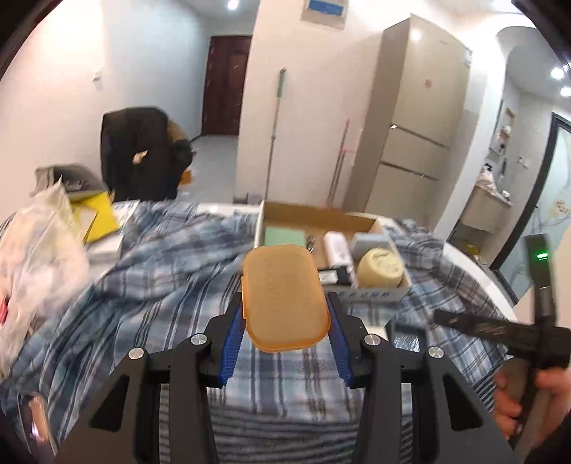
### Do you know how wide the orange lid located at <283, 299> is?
4.1 centimetres.

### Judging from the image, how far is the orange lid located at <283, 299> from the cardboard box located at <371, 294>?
23.1 centimetres.

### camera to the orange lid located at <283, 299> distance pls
10.5 centimetres.

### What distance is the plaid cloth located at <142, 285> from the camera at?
23.9 centimetres.

